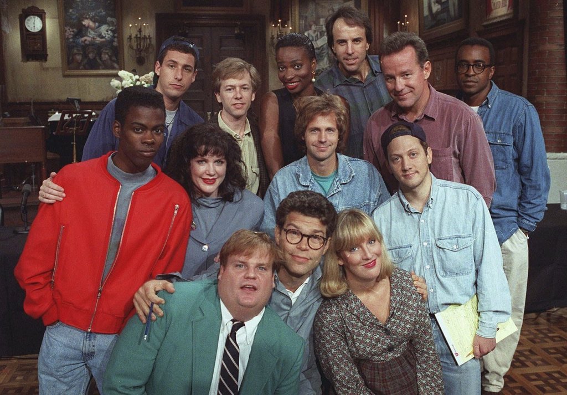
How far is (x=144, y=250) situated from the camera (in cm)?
201

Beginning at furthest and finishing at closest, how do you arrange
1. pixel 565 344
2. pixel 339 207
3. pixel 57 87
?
1. pixel 57 87
2. pixel 565 344
3. pixel 339 207

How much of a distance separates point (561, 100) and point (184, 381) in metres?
5.85

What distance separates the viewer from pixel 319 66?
9.86m

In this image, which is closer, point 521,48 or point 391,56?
point 391,56

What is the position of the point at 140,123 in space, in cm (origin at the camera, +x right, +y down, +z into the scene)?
(-54, -28, 201)

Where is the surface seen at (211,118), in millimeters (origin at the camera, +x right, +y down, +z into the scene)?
(-384, -421, 2873)

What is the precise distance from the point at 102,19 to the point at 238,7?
98.6 inches

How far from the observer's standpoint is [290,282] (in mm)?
2143

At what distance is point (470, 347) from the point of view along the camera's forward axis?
2211mm

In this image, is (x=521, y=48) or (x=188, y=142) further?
(x=521, y=48)

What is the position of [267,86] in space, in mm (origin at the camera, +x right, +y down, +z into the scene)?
(-312, -2116, 10258)

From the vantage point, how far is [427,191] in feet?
7.41

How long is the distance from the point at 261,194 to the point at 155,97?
36.6 inches

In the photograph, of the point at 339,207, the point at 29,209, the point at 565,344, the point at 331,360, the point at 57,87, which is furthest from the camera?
the point at 57,87

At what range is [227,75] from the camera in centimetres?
264

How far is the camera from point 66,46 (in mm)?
9805

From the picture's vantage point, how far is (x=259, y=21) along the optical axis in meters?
10.2

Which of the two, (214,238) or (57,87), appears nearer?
(214,238)

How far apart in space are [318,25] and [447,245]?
28.3ft

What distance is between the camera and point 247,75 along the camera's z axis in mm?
2660

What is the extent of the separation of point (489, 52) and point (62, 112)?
635 cm

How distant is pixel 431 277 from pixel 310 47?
1360mm
